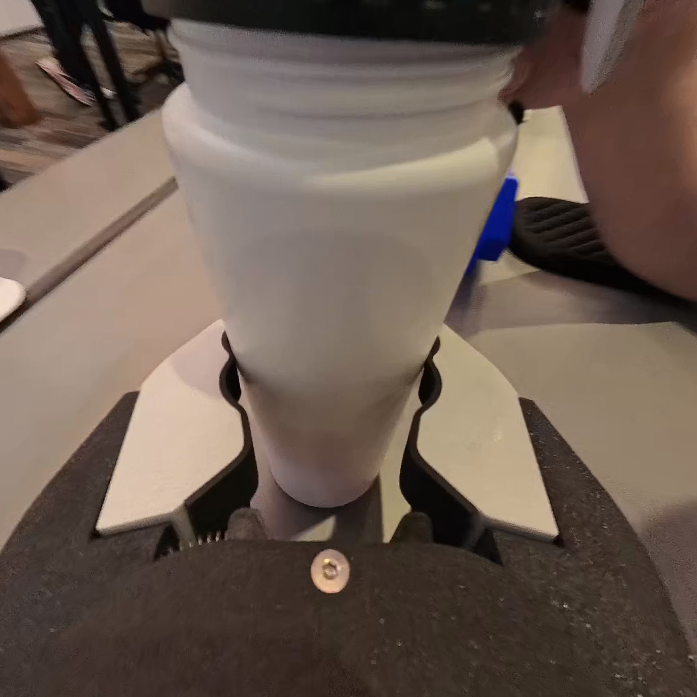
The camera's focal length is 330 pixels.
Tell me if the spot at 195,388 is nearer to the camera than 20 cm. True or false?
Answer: true
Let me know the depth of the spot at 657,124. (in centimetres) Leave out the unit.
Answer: 19.4
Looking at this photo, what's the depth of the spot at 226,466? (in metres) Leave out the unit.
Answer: 0.068
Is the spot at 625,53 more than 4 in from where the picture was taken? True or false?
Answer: true
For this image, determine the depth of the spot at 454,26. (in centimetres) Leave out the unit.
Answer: 3.8
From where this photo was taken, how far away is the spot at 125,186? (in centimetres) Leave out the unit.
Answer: 38.3
